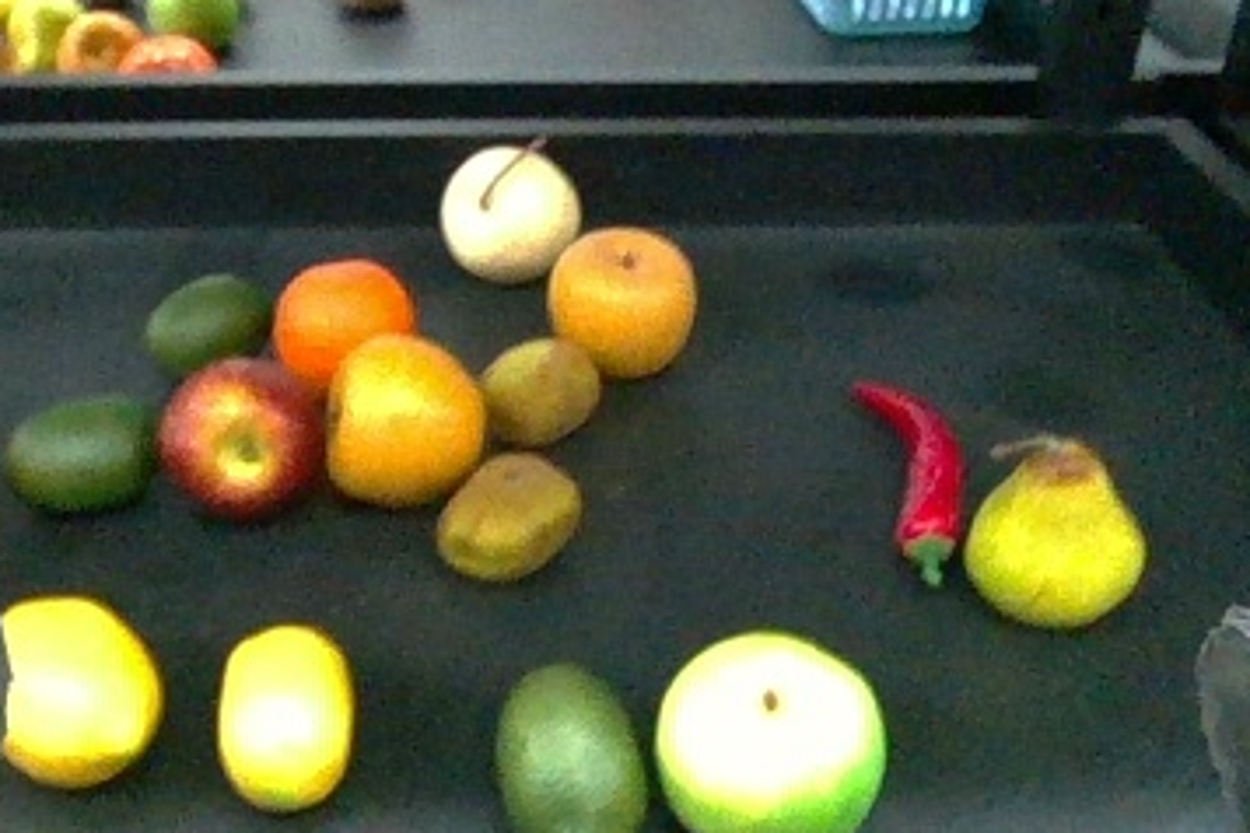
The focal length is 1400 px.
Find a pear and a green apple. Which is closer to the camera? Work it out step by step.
Pear: at (1052, 551), depth ≈ 62.8 cm
Green apple: at (772, 726), depth ≈ 52.5 cm
Depths: 52.5 < 62.8
Closer: green apple
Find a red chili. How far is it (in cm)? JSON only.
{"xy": [926, 533], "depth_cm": 67.2}
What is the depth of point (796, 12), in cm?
151.1
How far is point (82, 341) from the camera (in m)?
0.866
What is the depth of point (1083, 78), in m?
1.016
